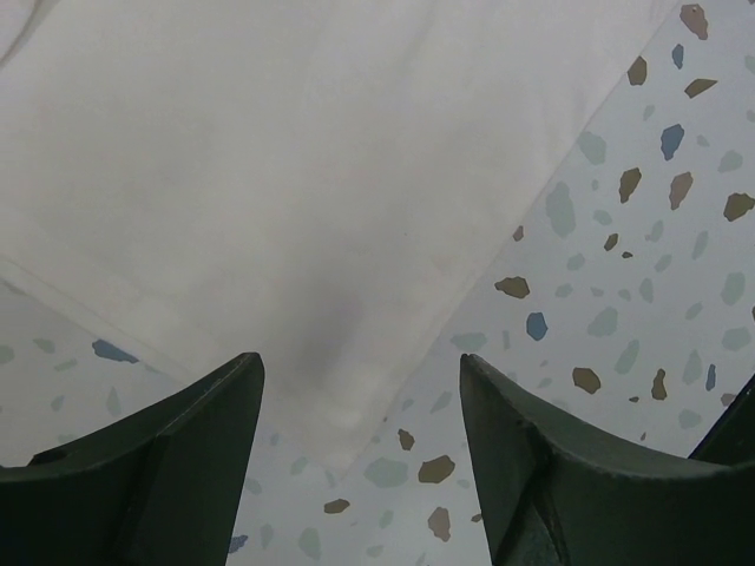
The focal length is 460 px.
> Align with the white cloth near (x=287, y=179): left or right?
left
> Range to the white cloth near (x=287, y=179)?
0.216 meters
